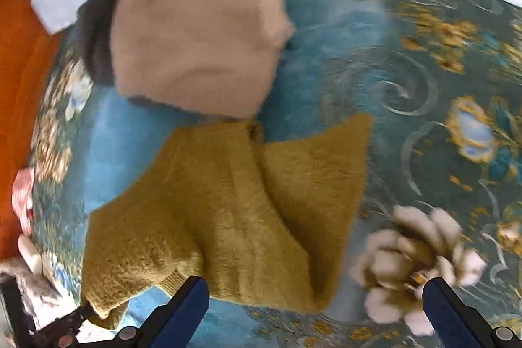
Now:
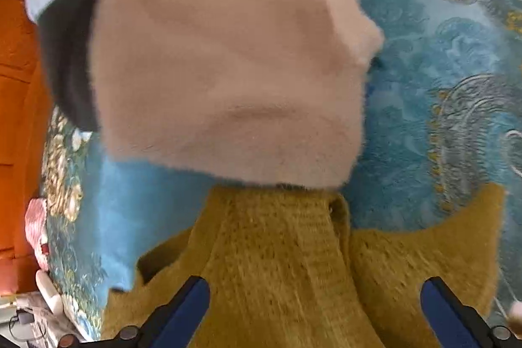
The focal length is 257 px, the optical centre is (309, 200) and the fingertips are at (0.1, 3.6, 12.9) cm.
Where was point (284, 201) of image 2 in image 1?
[219, 127]
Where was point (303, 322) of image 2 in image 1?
[227, 205]
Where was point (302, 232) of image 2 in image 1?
[229, 143]
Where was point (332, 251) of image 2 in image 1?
[246, 153]
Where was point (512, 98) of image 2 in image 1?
[388, 60]
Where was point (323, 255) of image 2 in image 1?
[241, 155]
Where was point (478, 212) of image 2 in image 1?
[345, 129]
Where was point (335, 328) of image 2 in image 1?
[248, 208]
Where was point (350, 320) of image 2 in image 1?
[257, 199]
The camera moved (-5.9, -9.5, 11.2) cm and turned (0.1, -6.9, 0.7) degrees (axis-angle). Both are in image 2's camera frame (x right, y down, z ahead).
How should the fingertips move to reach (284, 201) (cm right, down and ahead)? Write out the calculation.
In image 1: (219, 127)
Lens distortion: too large to triangulate
Depth by eye ≈ 19.2 cm
Right of the camera = (x − centre x) × depth ÷ focal length = (284 − 309) × 19.2 ÷ 257 = -1.9 cm
Down from the camera = (y − centre y) × depth ÷ focal length = (201 − 200) × 19.2 ÷ 257 = 0.1 cm
Offset = (right, down, depth) − fingertips = (-1.9, 0.1, 19.2) − (0.1, 3.6, 12.9) = (-2.0, -3.5, 6.3) cm
Between the fingers? no
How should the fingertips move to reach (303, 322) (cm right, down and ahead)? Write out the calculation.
In image 1: (227, 205)
Lens distortion: too large to triangulate
Depth by eye ≈ 17.0 cm
Right of the camera ≈ -0.5 cm
Down from the camera ≈ 8.7 cm
Offset = (right, down, depth) − fingertips = (-0.5, 8.7, 17.0) − (0.1, 3.6, 12.9) = (-0.6, 5.1, 4.1) cm
Between the fingers? no
